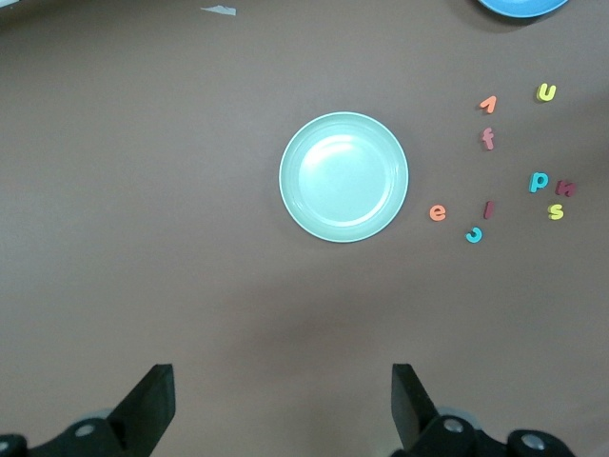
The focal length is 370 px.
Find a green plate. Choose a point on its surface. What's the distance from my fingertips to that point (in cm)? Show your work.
Where the fingertips would meet: at (284, 372), depth ~ 16.4 cm
Green plate: at (344, 178), depth ~ 58.2 cm
Ahead = object depth - fingertip depth = 58.2 - 16.4 = 41.8 cm
Right of the fingertips ~ 6.9 cm
Down from the fingertips ~ -14.8 cm
Total distance = sqrt(ahead**2 + right**2 + down**2) = sqrt(41.8**2 + 6.9**2 + (-14.8)**2) = 44.9 cm
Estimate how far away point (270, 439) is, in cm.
64.9
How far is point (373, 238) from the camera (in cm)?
60.1
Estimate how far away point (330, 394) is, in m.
0.64
